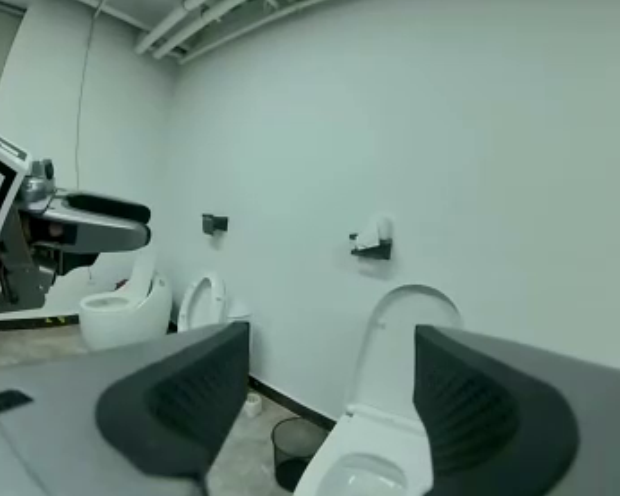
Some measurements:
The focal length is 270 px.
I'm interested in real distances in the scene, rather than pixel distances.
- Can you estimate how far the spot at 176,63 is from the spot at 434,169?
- ~2.80 m
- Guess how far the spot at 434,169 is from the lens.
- The spot at 434,169 sits about 1.04 m away.
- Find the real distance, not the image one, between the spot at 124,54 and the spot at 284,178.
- Looks like 2.13 m.
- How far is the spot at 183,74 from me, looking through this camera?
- Depth: 2.22 m.
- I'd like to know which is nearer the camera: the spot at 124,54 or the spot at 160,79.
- That would be the spot at 124,54.
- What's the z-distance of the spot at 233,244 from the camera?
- Depth: 1.81 m.
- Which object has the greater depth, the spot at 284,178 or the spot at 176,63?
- The spot at 176,63 is the farther one.
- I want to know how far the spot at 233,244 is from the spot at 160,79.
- Roughly 1.95 m in a straight line.
